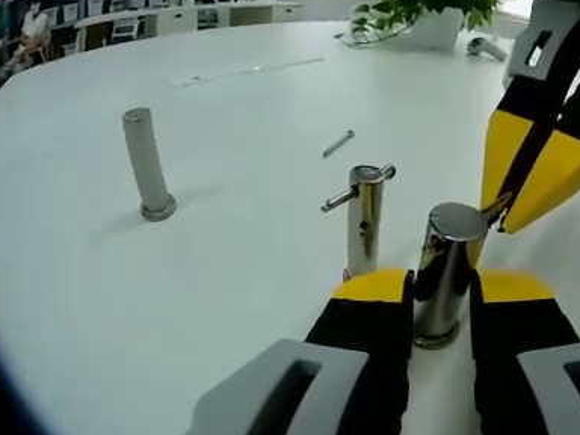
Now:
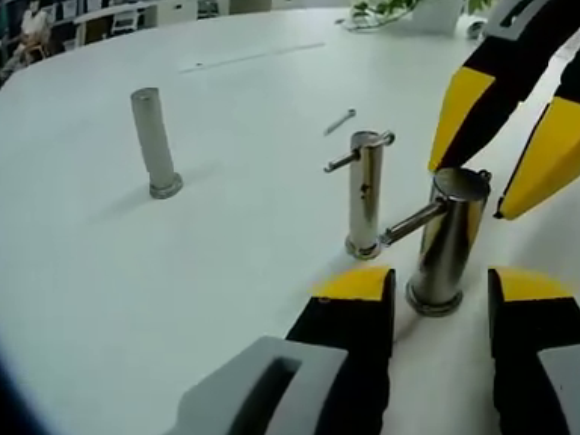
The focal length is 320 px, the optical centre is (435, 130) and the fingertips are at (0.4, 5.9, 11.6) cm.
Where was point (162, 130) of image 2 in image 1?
[154, 152]
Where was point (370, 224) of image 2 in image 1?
[369, 259]
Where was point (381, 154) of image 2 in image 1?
[381, 190]
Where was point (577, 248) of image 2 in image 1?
[578, 260]
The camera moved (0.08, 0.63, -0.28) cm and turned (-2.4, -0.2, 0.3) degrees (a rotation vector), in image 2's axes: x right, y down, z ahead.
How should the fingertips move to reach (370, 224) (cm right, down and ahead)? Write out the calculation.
In image 1: (369, 259)
Lens distortion: too large to triangulate
Depth ≈ 14.0 cm
Right of the camera ≈ -2.9 cm
Down from the camera ≈ 4.3 cm
From the fingertips = (right, down, depth) − fingertips = (-2.9, 4.3, 14.0) − (0.4, 5.9, 11.6) = (-3.3, -1.6, 2.4) cm
Would the fingertips close on that exact spot? no
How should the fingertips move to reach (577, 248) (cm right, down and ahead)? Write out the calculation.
In image 1: (578, 260)
Lens distortion: too large to triangulate
Depth ≈ 17.3 cm
Right of the camera ≈ 8.7 cm
Down from the camera ≈ 7.2 cm
From the fingertips = (right, down, depth) − fingertips = (8.7, 7.2, 17.3) − (0.4, 5.9, 11.6) = (8.3, 1.3, 5.7) cm
Would the fingertips close on that exact spot? no
